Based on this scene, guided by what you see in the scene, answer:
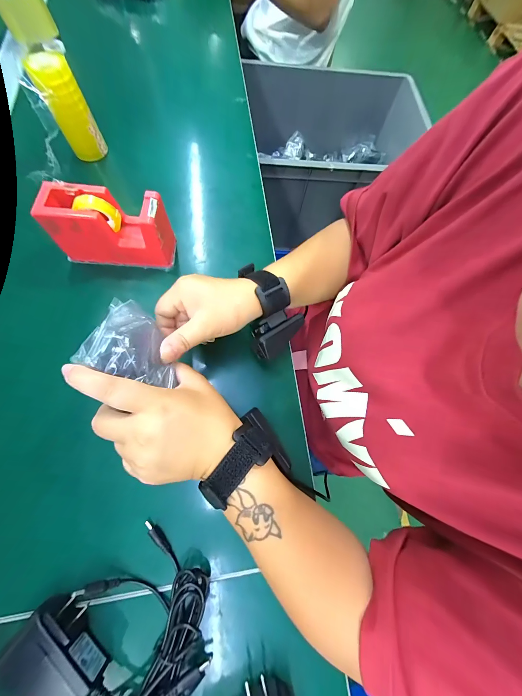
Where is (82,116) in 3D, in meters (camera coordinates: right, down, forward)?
(-0.247, -0.320, 0.347)

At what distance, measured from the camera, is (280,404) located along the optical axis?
0.33 m

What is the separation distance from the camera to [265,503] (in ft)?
0.62

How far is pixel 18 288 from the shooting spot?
1.068ft

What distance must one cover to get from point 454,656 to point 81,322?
0.46 m

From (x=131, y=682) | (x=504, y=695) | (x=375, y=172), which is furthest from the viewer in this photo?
(x=375, y=172)

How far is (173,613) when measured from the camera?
20.2 centimetres

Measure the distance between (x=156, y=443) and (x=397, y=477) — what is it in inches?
7.23

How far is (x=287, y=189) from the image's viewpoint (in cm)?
63.6

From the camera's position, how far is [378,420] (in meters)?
0.22

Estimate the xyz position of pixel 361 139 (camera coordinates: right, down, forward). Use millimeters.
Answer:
(347, -718, 867)

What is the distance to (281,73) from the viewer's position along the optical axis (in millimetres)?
710

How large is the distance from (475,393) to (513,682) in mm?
138

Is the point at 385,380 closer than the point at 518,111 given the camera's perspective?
No

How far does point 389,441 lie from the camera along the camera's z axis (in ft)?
0.65

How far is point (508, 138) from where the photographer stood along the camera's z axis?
0.443ft

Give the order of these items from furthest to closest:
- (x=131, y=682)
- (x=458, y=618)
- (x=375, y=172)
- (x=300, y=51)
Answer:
(x=300, y=51) > (x=375, y=172) > (x=131, y=682) > (x=458, y=618)

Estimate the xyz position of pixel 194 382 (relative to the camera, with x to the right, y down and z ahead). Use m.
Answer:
(-0.058, 0.030, 0.219)

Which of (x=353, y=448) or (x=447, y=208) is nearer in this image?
(x=447, y=208)

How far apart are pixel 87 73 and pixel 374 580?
1219 millimetres

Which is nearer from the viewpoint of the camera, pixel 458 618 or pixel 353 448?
pixel 458 618

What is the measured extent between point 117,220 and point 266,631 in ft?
1.49

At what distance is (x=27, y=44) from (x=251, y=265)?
69.1 centimetres
